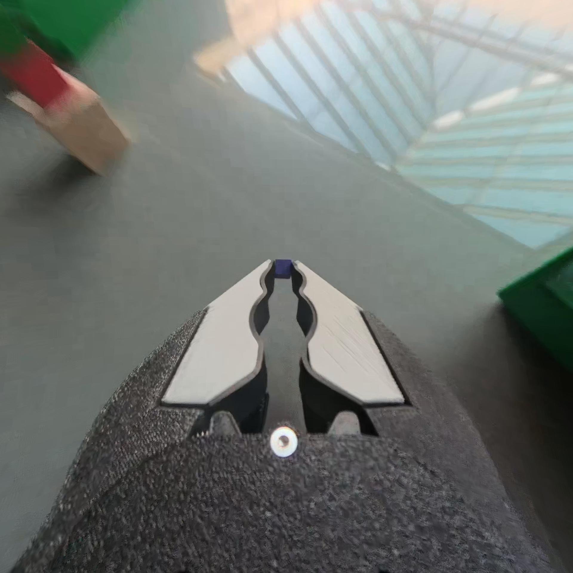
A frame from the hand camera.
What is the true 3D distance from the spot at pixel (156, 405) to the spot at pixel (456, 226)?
I'd say 0.226 meters.
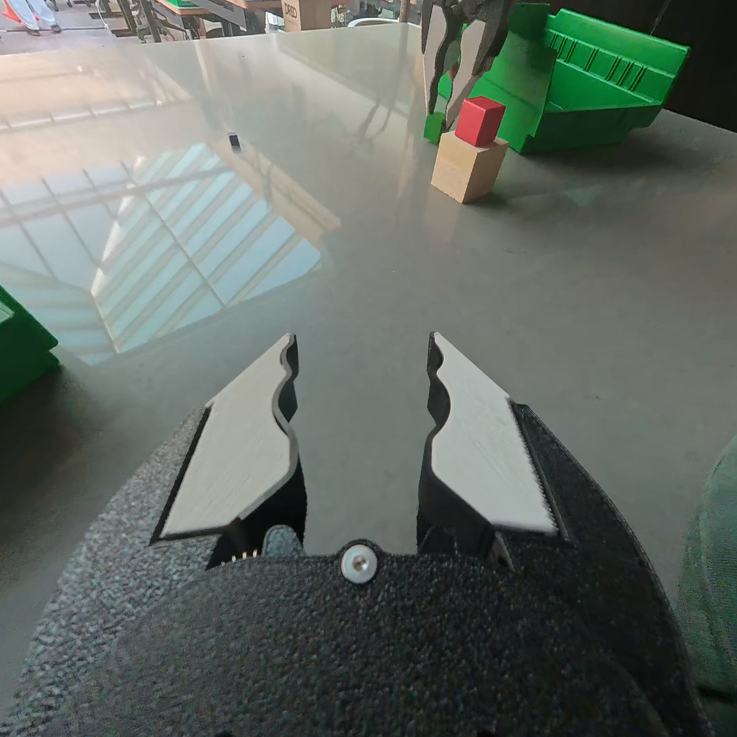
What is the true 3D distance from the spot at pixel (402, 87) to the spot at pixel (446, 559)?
I'd say 0.738 meters.
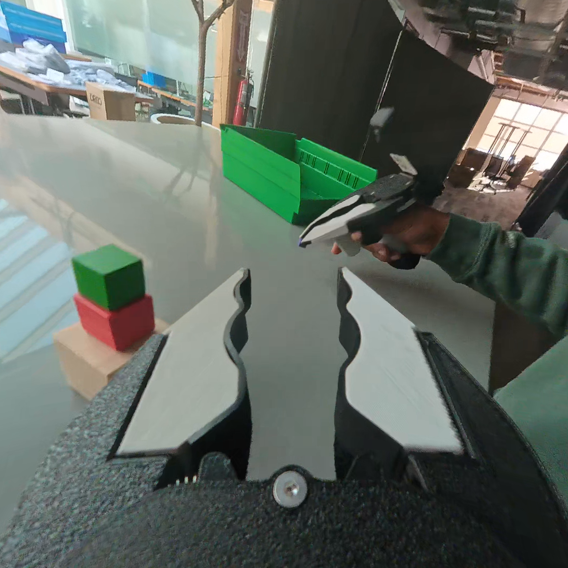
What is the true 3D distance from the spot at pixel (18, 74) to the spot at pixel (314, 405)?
I'd say 2.987 meters.
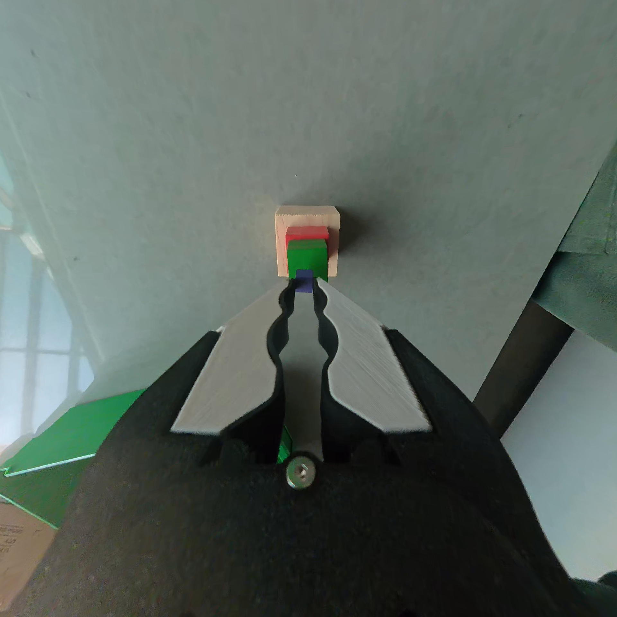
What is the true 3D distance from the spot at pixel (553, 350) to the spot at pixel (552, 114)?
I'd say 1.959 meters.
